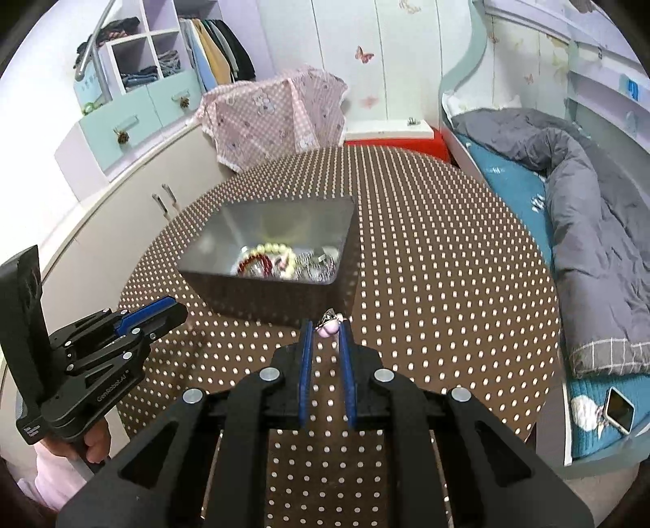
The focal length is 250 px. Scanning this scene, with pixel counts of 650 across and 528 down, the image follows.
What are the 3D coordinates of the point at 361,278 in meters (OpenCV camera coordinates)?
(0.035, 0.013, 0.234)

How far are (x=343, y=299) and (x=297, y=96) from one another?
100.3 cm

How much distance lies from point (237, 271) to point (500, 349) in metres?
0.263

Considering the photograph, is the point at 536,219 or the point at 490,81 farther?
the point at 490,81

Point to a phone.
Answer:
(619, 414)

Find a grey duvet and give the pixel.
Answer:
[588,227]

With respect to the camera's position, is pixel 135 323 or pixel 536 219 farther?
pixel 536 219

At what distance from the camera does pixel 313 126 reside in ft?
3.210

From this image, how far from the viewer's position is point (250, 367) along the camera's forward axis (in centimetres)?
19.0

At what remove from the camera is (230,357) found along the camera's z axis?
199mm

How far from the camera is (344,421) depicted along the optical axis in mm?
150

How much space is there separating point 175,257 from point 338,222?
9.50 inches

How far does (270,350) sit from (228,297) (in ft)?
0.186

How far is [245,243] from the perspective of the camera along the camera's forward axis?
28.3 cm

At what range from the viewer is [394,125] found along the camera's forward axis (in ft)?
4.520

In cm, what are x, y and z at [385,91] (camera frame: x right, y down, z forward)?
(40.6, -115.9, 134.9)

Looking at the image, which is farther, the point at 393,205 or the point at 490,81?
the point at 490,81

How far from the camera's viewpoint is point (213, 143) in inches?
41.27

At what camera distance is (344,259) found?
6.81 inches
